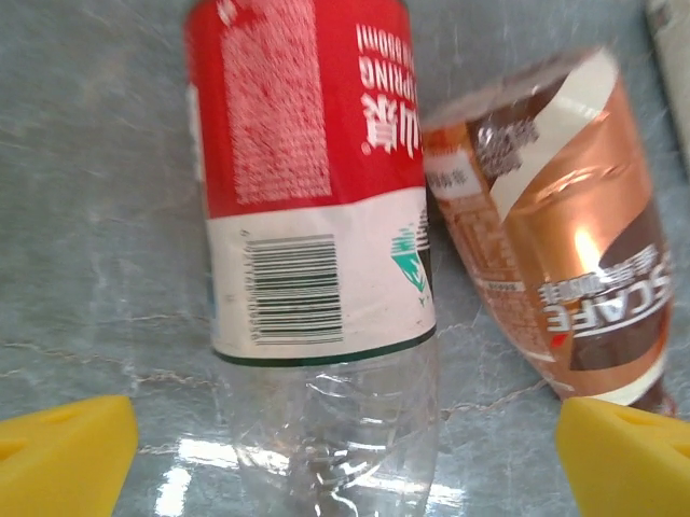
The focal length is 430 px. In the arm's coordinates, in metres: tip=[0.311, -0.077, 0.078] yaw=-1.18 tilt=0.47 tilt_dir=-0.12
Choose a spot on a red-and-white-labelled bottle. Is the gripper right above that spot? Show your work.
Red-and-white-labelled bottle: at (313, 215)
Going straight down, the gripper lands at: (326, 385)
Error right in the picture ≈ -0.005 m
Error up in the picture ≈ 0.044 m
Picture right, in the arm's axes = (cos(yaw), sin(yaw)) = (cos(-1.18), sin(-1.18)) = (0.381, -0.925)
Picture up, in the arm's axes = (-sin(yaw), cos(yaw)) = (0.925, 0.381)
Move = error right × picture right + error up × picture up = -0.005 × (0.381, -0.925) + 0.044 × (0.925, 0.381) = (0.039, 0.021) m
Goal = tip + move = (0.311, -0.077) + (0.039, 0.021) = (0.350, -0.056) m
Distance to move = √(0.039² + 0.021²) = 0.044 m
Lined up (within 0.02 m)? 0.044 ≥ 0.02, so no
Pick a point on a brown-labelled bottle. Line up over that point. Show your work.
Brown-labelled bottle: at (561, 248)
Going straight down, the gripper lands at: (326, 385)
Error right in the picture ≈ 0.065 m
Error up in the picture ≈ 0.036 m
Picture right, in the arm's axes = (cos(yaw), sin(yaw)) = (cos(-1.18), sin(-1.18)) = (0.381, -0.925)
Picture up, in the arm's axes = (-sin(yaw), cos(yaw)) = (0.925, 0.381)
Move = error right × picture right + error up × picture up = 0.065 × (0.381, -0.925) + 0.036 × (0.925, 0.381) = (0.058, -0.046) m
Goal = tip + move = (0.311, -0.077) + (0.058, -0.046) = (0.369, -0.123) m
Distance to move = √(0.058² + (-0.046)²) = 0.074 m
Lined up before the move (within 0.02 m)? 0.074 ≥ 0.02, so no
